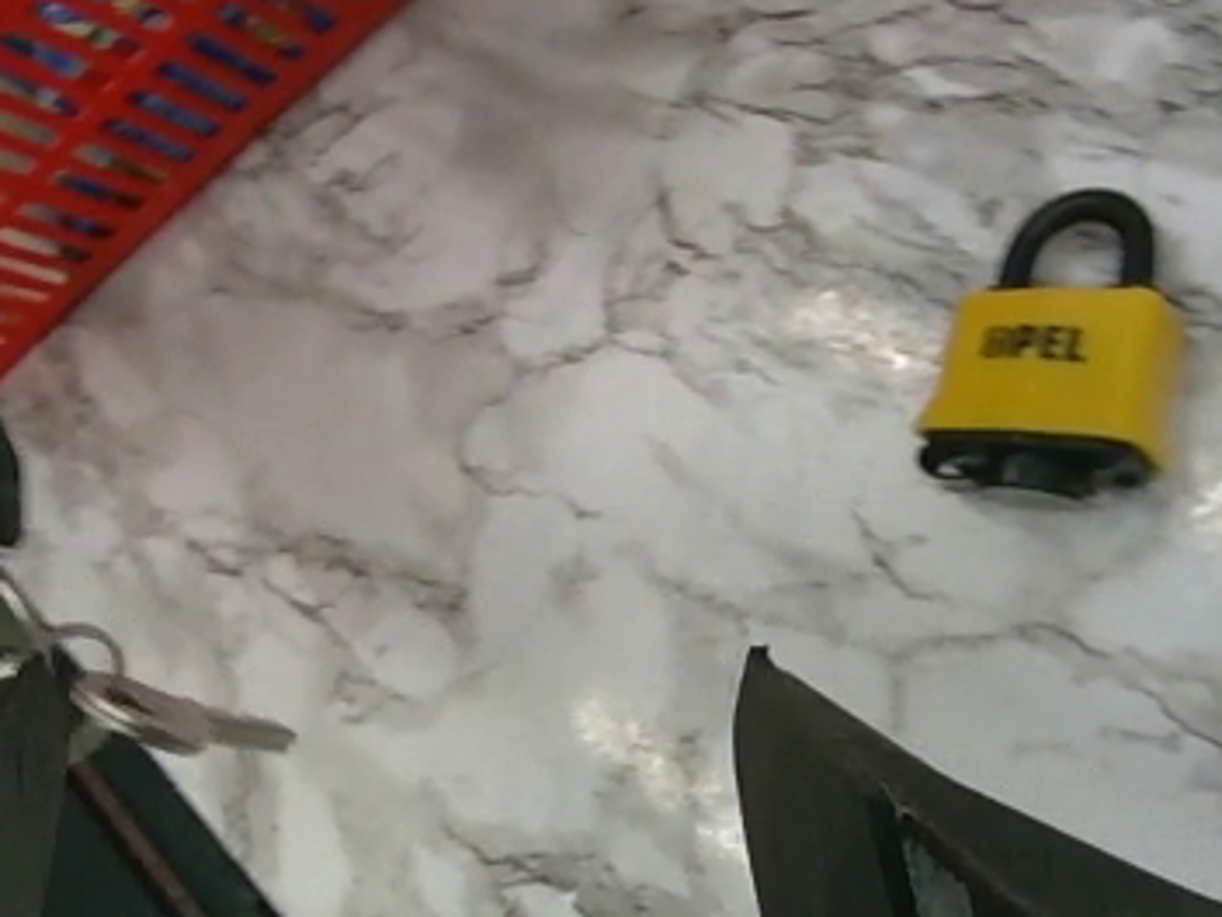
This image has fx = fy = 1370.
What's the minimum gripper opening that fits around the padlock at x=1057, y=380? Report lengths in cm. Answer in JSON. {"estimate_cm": 4.4}
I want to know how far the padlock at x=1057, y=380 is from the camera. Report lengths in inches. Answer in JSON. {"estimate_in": 11.0}
